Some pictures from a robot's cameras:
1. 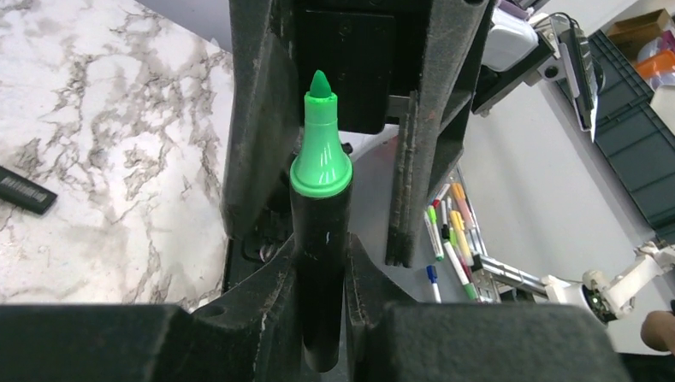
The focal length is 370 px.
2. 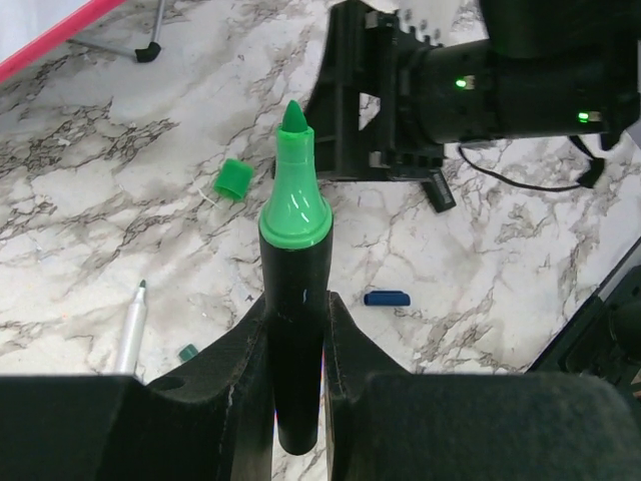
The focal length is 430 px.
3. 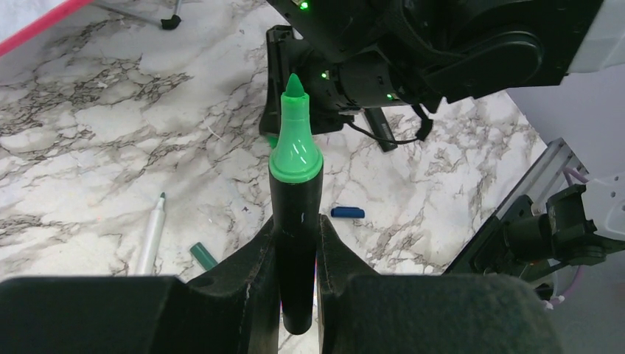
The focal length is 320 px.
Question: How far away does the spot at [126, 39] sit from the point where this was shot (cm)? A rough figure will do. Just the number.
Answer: 35

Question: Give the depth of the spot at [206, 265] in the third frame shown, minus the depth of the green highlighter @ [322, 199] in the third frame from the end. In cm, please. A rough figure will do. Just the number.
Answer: 21

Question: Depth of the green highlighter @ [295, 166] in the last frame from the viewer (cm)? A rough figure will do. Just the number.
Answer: 9

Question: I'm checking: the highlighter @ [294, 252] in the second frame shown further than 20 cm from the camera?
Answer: No.

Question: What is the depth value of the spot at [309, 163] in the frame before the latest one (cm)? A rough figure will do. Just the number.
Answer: 9

